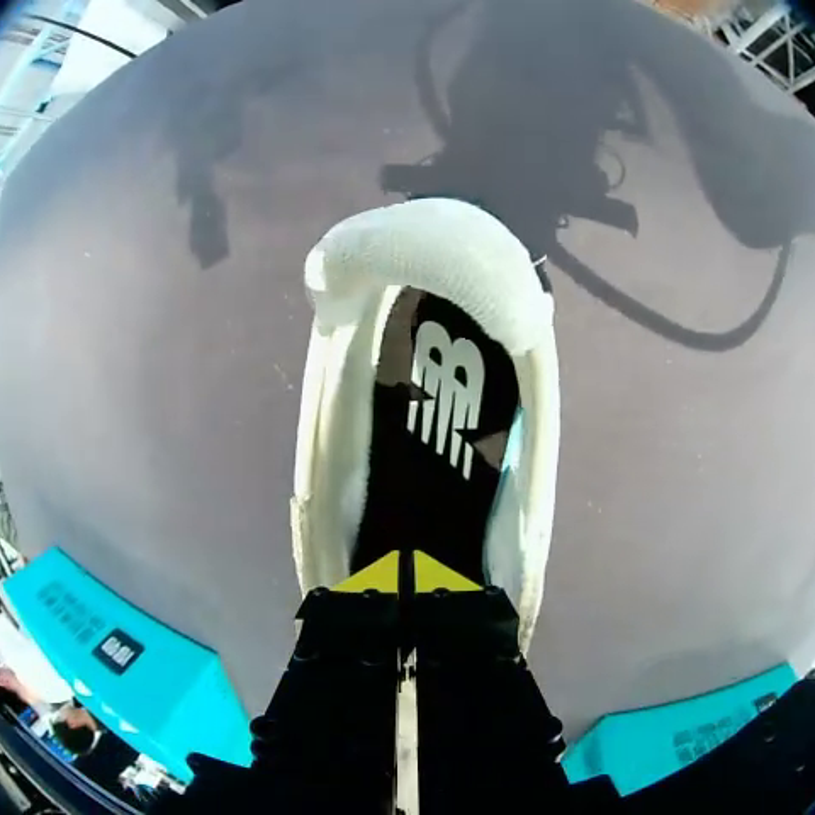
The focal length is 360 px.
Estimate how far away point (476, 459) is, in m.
0.140
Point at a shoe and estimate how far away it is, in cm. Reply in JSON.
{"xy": [428, 423], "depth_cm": 14.5}
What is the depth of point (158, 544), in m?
0.251
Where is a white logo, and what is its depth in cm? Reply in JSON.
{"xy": [454, 399], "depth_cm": 13.9}
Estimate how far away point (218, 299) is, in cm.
18.7
